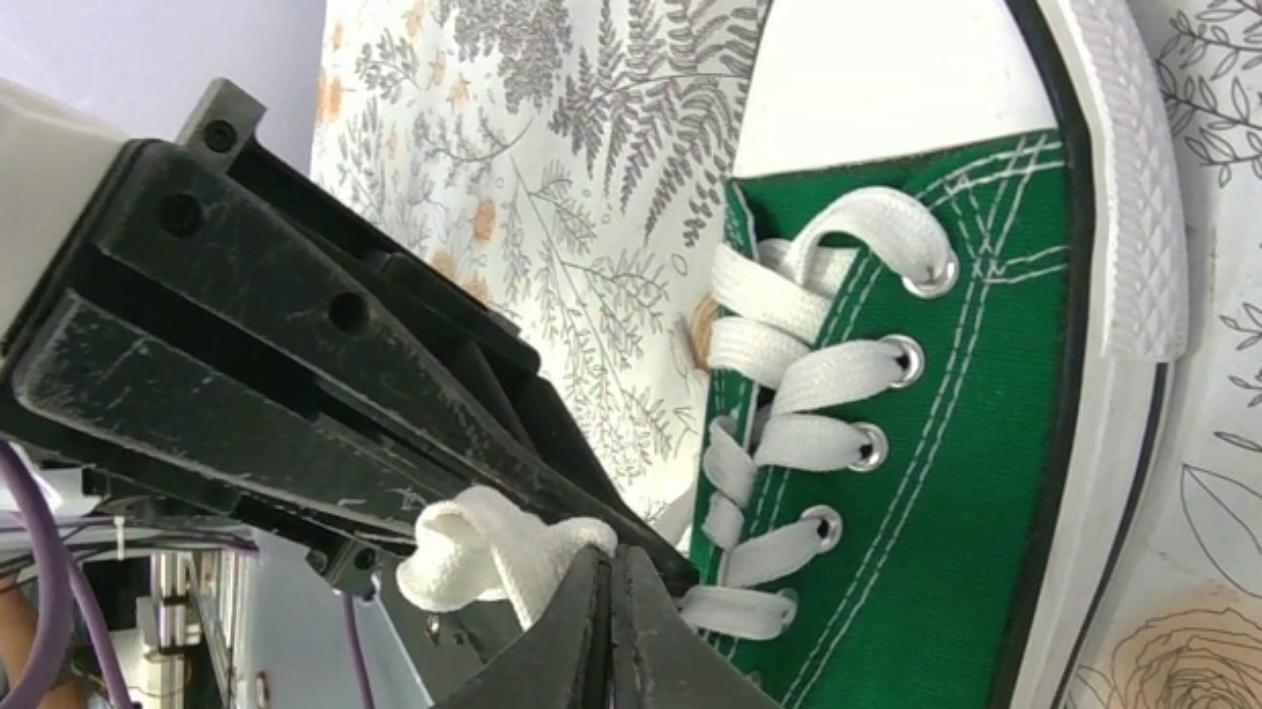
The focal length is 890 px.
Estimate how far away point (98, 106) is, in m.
0.621
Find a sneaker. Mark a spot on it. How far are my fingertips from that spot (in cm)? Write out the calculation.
Where the fingertips would meet: pixel (613, 562), depth ≈ 14.9 cm
Sneaker: pixel (949, 269), depth ≈ 15.1 cm
Ahead = object depth - fingertip depth = 15.1 - 14.9 = 0.2 cm
Right of the fingertips ≈ 5.8 cm
Down from the fingertips ≈ -5.0 cm
Distance = √(ahead² + right² + down²) = √(0.2² + 5.8² + (-5.0)²) = 7.7 cm
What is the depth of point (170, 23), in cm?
61.7
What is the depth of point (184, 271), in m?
0.160
